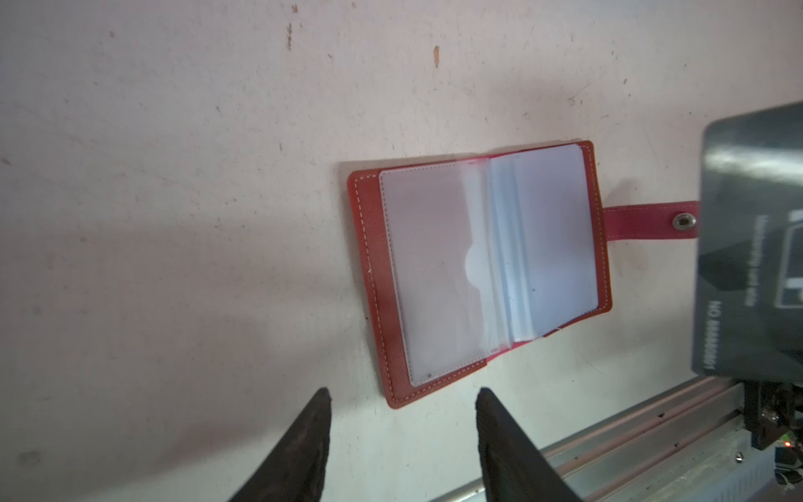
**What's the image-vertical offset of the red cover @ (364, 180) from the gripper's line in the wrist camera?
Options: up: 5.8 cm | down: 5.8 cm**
up: 5.8 cm

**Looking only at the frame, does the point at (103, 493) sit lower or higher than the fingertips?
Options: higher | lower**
lower

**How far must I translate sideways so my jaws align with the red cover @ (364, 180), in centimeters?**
Left: 1.5 cm.

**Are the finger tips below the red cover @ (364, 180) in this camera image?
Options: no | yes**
yes

